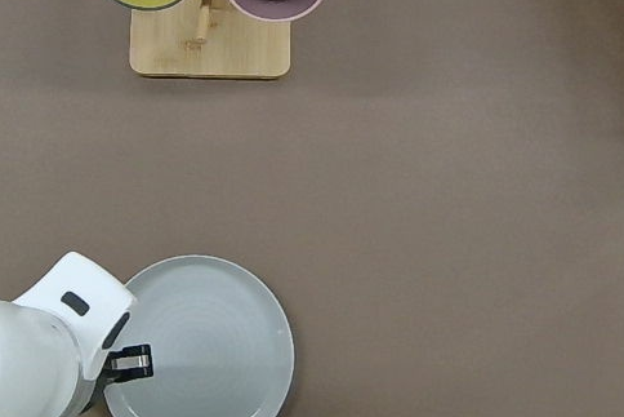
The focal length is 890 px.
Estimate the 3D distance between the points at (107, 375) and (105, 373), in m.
0.005
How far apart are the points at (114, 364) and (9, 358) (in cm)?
22.3
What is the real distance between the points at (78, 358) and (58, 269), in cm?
7.2
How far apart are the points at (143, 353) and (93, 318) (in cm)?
12.3
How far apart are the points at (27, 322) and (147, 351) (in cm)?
21.4
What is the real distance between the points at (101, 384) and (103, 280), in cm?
9.8
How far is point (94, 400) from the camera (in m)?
0.69
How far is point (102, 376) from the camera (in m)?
0.69
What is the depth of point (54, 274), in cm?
65.1
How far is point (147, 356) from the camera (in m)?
0.75
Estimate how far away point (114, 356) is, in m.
0.73
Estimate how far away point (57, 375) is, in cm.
57.9
